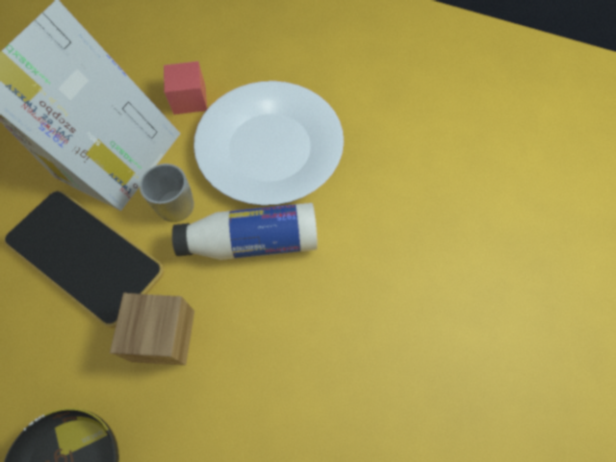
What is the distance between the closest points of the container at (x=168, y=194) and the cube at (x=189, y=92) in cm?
9.4 centimetres.
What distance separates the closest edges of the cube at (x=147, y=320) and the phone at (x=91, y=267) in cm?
0.5 centimetres.
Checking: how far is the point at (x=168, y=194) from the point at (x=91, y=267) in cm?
10.0 centimetres.
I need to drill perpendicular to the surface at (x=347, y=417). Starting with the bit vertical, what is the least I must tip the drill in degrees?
0°.
